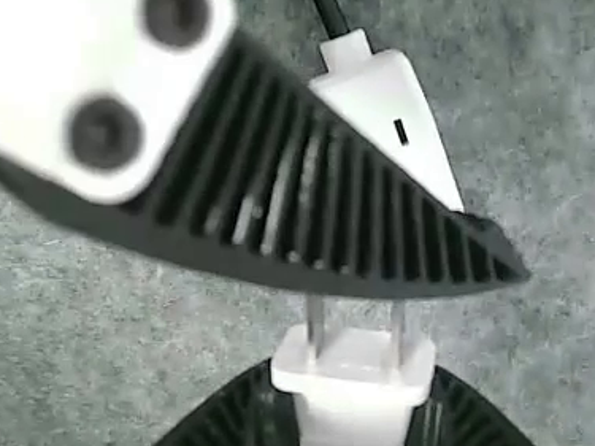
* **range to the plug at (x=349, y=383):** 11.1 cm
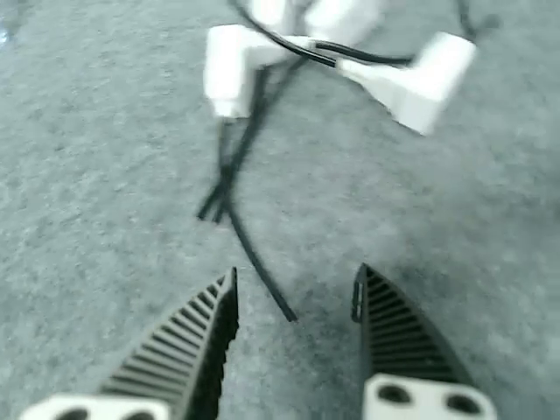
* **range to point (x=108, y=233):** 22.1 cm
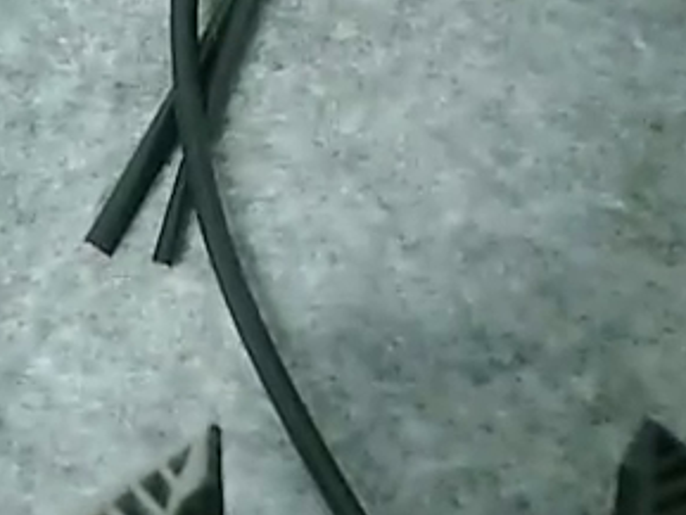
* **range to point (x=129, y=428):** 16.4 cm
